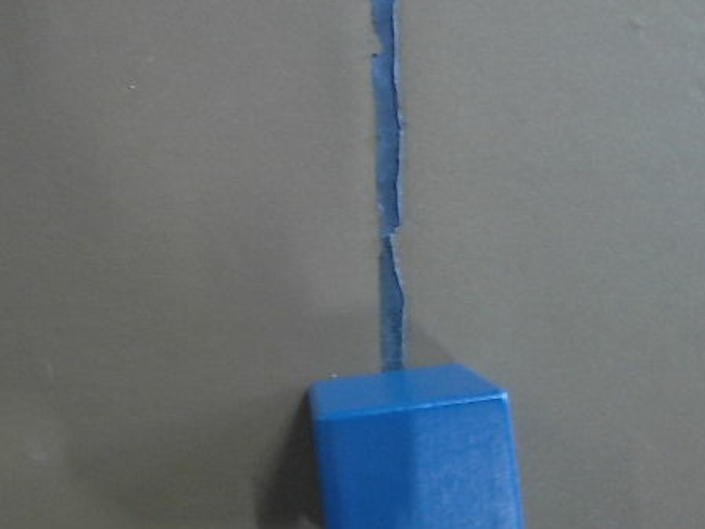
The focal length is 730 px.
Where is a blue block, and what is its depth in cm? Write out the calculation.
Location: (416, 446)
Edges: (324, 493), (516, 470)
Span in pixels = sqrt((516 - 324)^2 + (493 - 470)^2) = 193 px
True span ≈ 4.9 cm
Distance from the camera = focal length * true span / span in pixels = 730 * 4.9 / 193 = 18.5 cm
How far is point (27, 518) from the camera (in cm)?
23.3
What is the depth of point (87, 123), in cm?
23.1
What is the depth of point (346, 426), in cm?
18.4
